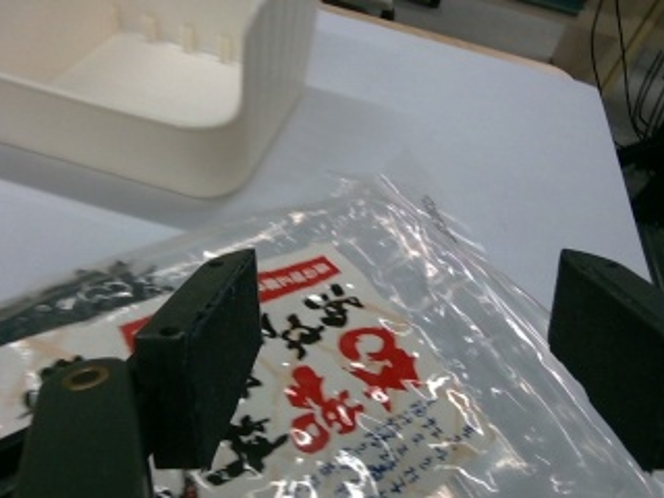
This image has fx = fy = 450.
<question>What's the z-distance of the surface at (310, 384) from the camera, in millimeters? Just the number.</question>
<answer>147</answer>
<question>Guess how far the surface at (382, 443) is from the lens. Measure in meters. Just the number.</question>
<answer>0.137</answer>
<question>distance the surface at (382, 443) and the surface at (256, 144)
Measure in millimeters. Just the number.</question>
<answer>151</answer>
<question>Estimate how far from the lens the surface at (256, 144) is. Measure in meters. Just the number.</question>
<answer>0.225</answer>
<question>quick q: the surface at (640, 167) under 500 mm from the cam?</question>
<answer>no</answer>
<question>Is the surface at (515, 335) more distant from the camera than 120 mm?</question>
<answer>yes</answer>
